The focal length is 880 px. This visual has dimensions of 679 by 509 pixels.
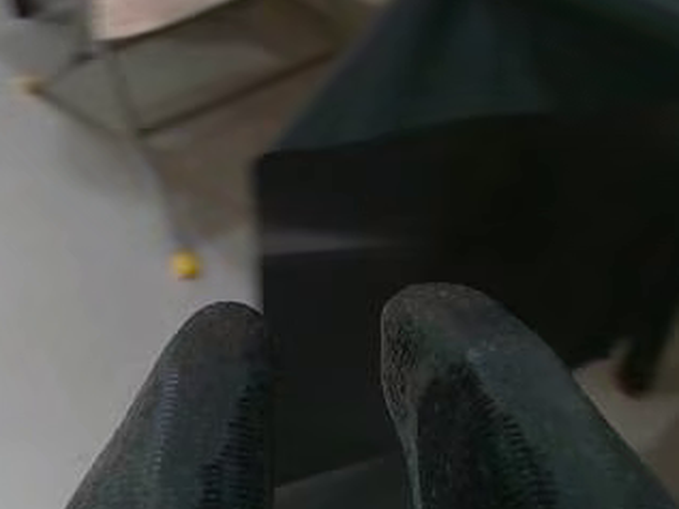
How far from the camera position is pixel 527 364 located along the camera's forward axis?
7.8 cm

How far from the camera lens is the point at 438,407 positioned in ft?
0.272

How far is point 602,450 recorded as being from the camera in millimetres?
69

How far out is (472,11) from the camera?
435 mm

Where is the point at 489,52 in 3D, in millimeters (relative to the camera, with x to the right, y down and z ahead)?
(75, -102, 441)

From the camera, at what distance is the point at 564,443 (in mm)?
69

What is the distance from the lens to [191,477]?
0.218 feet

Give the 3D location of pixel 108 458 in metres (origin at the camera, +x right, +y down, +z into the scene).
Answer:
(-0.019, 0.017, 0.074)

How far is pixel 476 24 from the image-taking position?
0.437 meters

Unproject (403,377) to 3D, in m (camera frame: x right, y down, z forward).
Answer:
(0.007, 0.013, 0.094)

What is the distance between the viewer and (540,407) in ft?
0.238

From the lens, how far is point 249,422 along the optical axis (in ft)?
0.246
